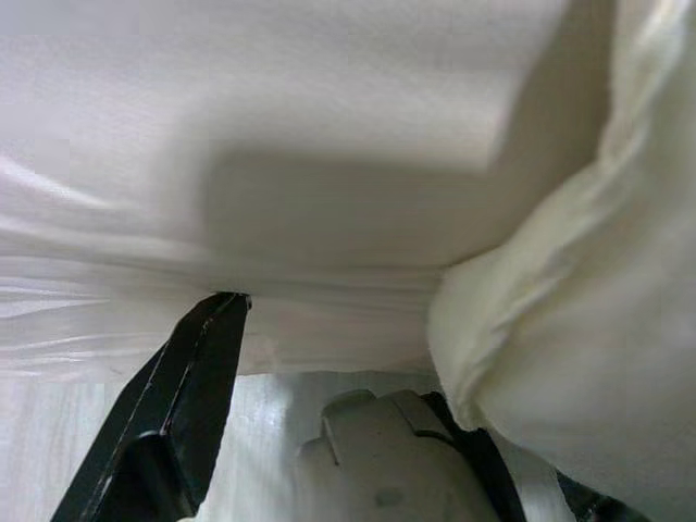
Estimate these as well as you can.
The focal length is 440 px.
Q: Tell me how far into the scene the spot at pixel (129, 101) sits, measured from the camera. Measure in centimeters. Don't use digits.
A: Six centimetres
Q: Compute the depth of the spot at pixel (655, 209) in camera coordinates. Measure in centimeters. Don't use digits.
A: Seven centimetres
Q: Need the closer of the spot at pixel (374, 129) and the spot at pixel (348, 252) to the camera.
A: The spot at pixel (374, 129)
